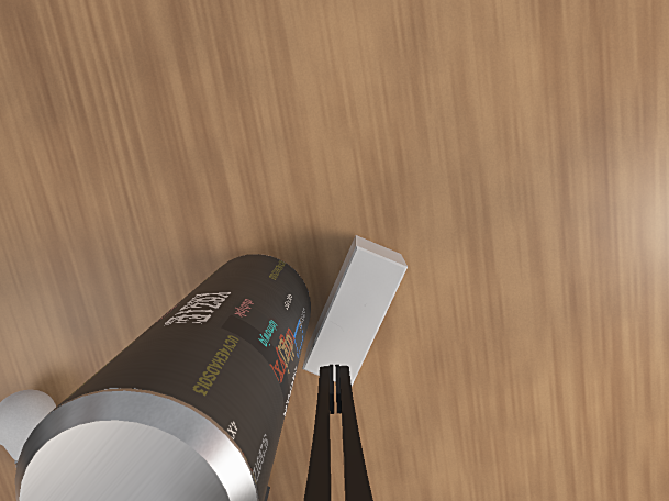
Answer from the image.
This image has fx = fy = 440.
### the depth at the bulb at (19, 419)?
[1] 8.4 inches
[2] 4.6 inches
[3] 15.3 inches
1

### the depth at the can at (180, 404)?
[1] 3.5 inches
[2] 7.2 inches
[3] 14.7 inches
1

### the depth at the block at (355, 308)?
[1] 3.9 inches
[2] 2.0 inches
[3] 14.7 inches
[4] 7.5 inches
4

### the depth at the spot at (628, 376)?
[1] 2.1 inches
[2] 4.3 inches
[3] 8.8 inches
3

